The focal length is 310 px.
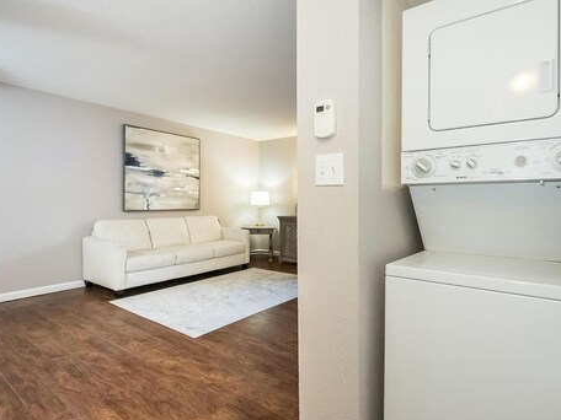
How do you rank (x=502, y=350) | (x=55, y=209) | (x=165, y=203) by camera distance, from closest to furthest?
(x=502, y=350) < (x=55, y=209) < (x=165, y=203)

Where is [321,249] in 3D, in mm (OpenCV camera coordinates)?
(158, 145, 1134)

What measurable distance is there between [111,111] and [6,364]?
317 centimetres

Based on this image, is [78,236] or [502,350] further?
[78,236]

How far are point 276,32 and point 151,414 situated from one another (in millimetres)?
2543

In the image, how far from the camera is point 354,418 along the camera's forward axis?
1.08m

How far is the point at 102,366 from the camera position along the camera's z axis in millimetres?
2151

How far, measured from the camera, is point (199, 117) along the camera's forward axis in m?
4.73

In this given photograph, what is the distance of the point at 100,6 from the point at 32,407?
239 centimetres

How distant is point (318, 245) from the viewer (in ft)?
3.75

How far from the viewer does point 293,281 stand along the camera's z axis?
4189 mm

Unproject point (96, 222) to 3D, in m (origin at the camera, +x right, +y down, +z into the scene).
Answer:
(-2.29, 0.16, 4.16)

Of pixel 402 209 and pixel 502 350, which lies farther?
pixel 402 209

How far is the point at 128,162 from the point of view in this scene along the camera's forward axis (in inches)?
175

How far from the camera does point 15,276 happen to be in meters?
3.70

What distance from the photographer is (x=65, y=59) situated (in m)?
2.94

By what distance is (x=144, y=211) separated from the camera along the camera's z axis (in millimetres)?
4719

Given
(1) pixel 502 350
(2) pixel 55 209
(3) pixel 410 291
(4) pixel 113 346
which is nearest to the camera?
(1) pixel 502 350

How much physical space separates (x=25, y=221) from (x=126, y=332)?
81.6 inches

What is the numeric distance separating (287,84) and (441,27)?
239 centimetres

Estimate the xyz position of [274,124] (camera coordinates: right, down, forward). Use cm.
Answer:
(-6, -141, 508)

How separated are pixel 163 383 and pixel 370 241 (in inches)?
61.7

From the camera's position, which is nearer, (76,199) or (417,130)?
(417,130)
